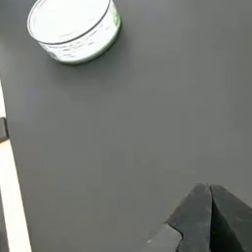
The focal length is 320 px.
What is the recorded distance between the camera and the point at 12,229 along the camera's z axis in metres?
0.27

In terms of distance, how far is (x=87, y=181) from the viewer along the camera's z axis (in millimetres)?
260

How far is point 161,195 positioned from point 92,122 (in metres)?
0.10

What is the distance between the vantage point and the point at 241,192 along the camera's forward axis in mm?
210

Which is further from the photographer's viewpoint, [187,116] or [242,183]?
[187,116]

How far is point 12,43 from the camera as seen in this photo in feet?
1.25

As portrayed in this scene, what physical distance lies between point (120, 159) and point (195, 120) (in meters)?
0.07

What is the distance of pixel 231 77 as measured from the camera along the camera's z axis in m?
0.26

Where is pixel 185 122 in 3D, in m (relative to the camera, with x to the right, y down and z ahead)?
(0.048, -0.003, 0.253)

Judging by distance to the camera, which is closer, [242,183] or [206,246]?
[206,246]

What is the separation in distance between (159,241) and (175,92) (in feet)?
0.70

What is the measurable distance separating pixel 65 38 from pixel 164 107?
0.11 metres

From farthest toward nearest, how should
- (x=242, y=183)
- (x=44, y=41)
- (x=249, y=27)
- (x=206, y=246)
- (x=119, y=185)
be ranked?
(x=44, y=41) → (x=249, y=27) → (x=119, y=185) → (x=242, y=183) → (x=206, y=246)

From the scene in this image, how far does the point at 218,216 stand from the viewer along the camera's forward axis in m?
0.08

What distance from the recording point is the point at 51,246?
246 millimetres

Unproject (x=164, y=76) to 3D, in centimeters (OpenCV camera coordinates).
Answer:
(3.5, -4.4, 28.3)

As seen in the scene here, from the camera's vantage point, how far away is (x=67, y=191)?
263mm
